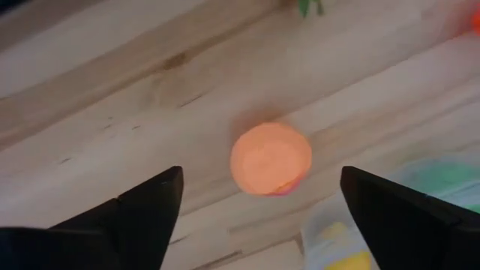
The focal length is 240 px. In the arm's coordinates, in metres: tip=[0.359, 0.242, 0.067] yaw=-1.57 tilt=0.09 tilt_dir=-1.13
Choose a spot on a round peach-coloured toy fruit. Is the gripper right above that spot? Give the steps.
Round peach-coloured toy fruit: at (270, 158)
Where the gripper would land: (253, 149)
Error right in the picture ≈ 0.010 m
Error up in the picture ≈ -0.006 m
Picture right, in the arm's axes = (cos(yaw), sin(yaw)) = (cos(-1.57), sin(-1.57)) = (0.001, -1.000)
Picture up, in the arm's axes = (-sin(yaw), cos(yaw)) = (1.000, 0.001)
Move = error right * picture right + error up * picture up = 0.010 * (0.001, -1.000) + (-0.006) * (1.000, 0.001) = (-0.006, -0.010) m
New position = tip + move = (0.359, 0.242) + (-0.006, -0.010) = (0.353, 0.232) m
Length of the move = sqrt((-0.006)^2 + (-0.010)^2) = 0.012 m
Lined up (within 0.02 m)? 0.012 < 0.02, so yes
